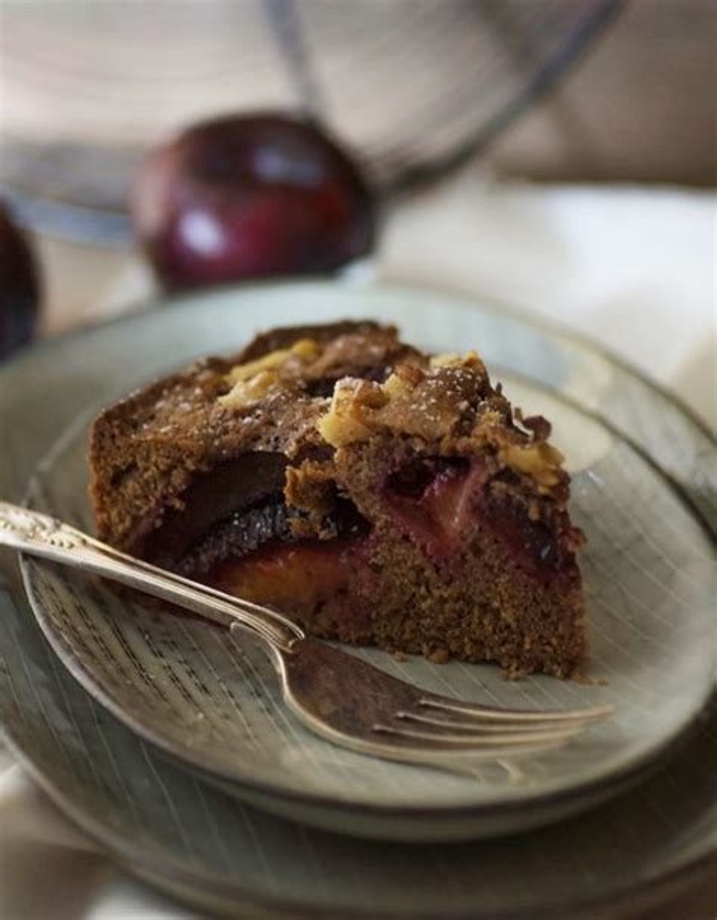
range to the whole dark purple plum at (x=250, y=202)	47.5 centimetres
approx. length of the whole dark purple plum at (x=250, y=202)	6.0 centimetres
